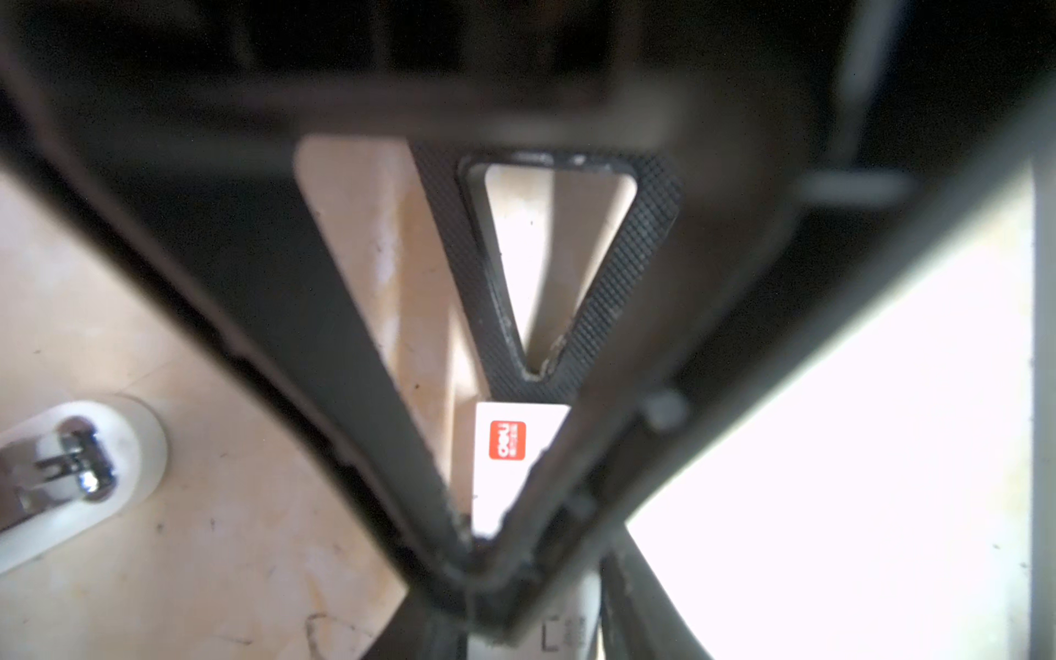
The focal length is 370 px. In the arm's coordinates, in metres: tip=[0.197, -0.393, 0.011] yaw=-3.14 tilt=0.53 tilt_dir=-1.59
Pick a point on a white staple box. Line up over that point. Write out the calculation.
White staple box: at (515, 457)
Where the gripper would land: (531, 531)
Gap right in the image ≈ -0.004 m
Gap up in the image ≈ 0.021 m
Image right, in the arm's axes = (cos(yaw), sin(yaw)) = (cos(-3.14), sin(-3.14)) = (-1.000, -0.002)
Image up, in the arm's axes = (-sin(yaw), cos(yaw)) = (0.002, -1.000)
Move = gap right × image right + gap up × image up = -0.004 × (-1.000, -0.002) + 0.021 × (0.002, -1.000) = (0.004, -0.021) m
New position = tip + move = (0.197, -0.393) + (0.004, -0.021) = (0.201, -0.414) m
Length of the move = √(0.004² + (-0.021)²) = 0.021 m
Lined up to begin with (within 0.02 m)? 0.021 ≥ 0.02, so no
